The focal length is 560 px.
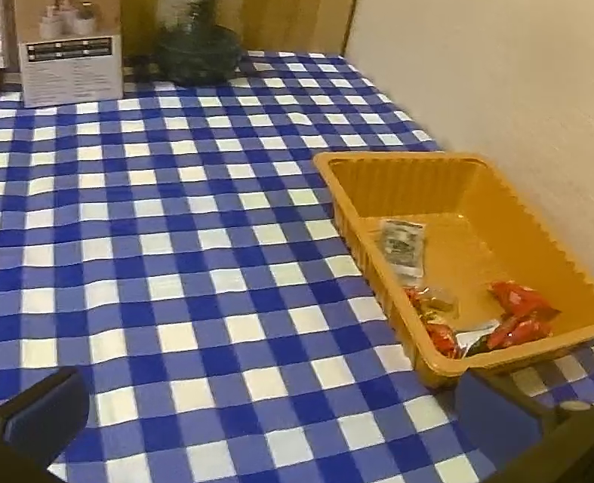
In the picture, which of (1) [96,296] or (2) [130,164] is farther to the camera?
(2) [130,164]

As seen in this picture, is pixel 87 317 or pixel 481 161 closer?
pixel 87 317

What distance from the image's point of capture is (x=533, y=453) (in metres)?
0.078

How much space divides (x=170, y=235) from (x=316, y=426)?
9.30 inches

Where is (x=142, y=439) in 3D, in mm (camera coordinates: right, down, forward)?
(-104, 135, 357)

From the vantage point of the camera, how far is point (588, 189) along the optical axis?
534 millimetres

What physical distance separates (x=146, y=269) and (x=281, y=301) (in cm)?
12.1

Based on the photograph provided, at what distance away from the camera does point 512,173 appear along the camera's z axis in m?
0.639

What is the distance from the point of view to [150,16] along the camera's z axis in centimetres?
78.9

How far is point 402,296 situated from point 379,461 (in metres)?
0.123

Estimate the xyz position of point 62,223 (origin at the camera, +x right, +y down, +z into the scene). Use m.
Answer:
(-0.227, -0.018, 0.513)

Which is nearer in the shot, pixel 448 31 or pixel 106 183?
pixel 106 183

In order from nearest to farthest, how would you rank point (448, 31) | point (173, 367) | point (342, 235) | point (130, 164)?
point (173, 367)
point (342, 235)
point (130, 164)
point (448, 31)

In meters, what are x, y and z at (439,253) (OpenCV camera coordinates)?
(0.148, 0.013, 0.571)

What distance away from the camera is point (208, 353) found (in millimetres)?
427

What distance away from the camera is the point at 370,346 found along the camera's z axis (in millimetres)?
460

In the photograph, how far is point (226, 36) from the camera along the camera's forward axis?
74.6 cm

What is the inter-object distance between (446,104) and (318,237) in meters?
0.312

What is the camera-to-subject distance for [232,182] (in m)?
0.609

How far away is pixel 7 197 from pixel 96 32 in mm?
249

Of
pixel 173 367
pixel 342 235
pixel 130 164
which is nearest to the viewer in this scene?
pixel 173 367

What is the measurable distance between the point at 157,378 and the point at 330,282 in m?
0.185

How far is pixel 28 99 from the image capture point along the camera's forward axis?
662 mm
